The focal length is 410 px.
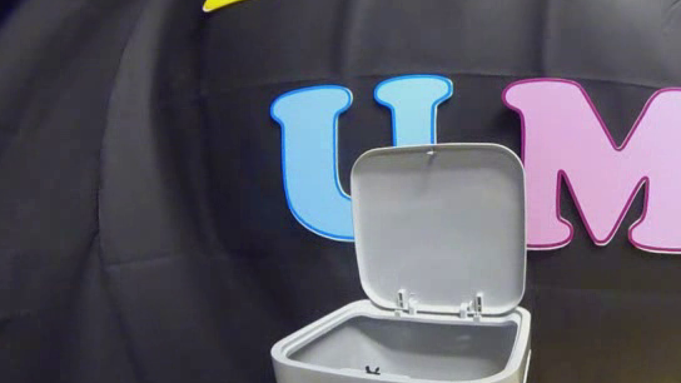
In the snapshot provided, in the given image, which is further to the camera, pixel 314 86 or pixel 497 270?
pixel 314 86

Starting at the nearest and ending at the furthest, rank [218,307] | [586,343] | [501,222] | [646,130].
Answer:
[501,222] < [646,130] < [586,343] < [218,307]

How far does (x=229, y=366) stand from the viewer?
0.903 meters

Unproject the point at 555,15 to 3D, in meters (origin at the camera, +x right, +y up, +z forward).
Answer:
(0.296, 0.342, 0.528)

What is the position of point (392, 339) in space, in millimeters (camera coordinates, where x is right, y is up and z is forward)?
(52, -192, 433)

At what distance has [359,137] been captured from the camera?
27.35 inches

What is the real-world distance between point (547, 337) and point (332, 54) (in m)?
0.706

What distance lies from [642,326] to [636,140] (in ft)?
1.230

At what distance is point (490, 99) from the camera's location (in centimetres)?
59.2

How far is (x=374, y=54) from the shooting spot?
0.673 meters

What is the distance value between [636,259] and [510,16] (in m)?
0.509

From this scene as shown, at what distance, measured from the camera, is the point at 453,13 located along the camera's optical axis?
604 millimetres

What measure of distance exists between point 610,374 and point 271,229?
740 millimetres

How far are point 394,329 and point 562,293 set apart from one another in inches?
13.30

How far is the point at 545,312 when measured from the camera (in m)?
0.586

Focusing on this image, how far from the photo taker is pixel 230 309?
0.879 meters

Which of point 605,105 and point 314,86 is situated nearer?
point 605,105

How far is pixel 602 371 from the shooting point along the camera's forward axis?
1.784ft

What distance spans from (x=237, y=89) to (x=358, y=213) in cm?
51.3

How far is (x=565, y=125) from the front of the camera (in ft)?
1.753

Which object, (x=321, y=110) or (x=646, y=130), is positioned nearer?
(x=646, y=130)

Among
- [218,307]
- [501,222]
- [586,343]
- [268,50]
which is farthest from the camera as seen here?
[218,307]

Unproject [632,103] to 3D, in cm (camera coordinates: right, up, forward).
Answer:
(41.7, 17.9, 48.1)
